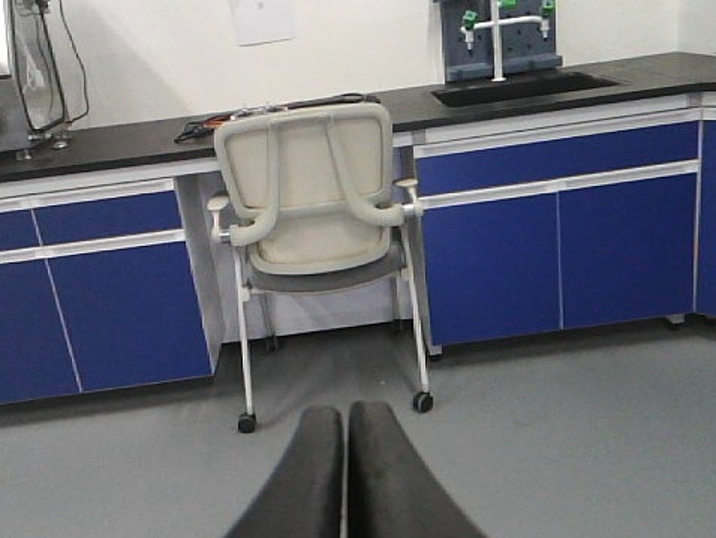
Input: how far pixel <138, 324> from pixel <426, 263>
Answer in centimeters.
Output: 84.0
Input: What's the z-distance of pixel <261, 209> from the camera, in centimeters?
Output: 185.7
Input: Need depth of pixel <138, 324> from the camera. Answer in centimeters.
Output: 211.5
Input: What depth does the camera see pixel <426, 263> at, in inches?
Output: 83.4
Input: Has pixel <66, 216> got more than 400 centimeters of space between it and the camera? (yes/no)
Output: no
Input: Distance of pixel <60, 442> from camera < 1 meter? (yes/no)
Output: no
